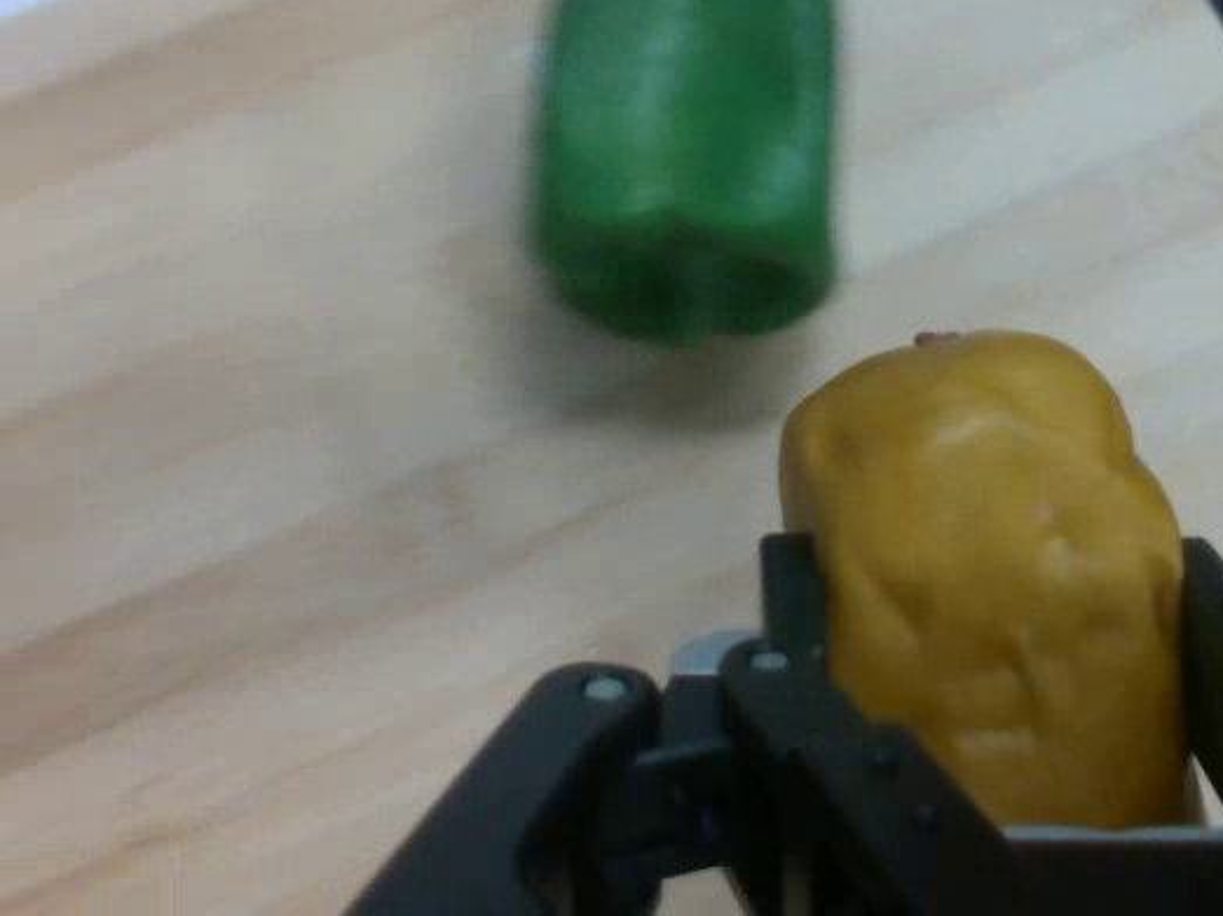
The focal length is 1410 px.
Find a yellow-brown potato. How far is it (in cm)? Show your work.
Location: (996, 575)
Edge pixels: (828, 586), (1181, 577)
Size in the image = sqrt((1181 - 828)**2 + (586 - 577)**2) = 353 px
True size ~ 4.1 cm
Distance = focal length * true size / size in the image = 1410 * 4.1 / 353 = 16.4 cm
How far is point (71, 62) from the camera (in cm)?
33.9
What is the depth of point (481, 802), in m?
0.111
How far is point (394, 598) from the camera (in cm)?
31.5
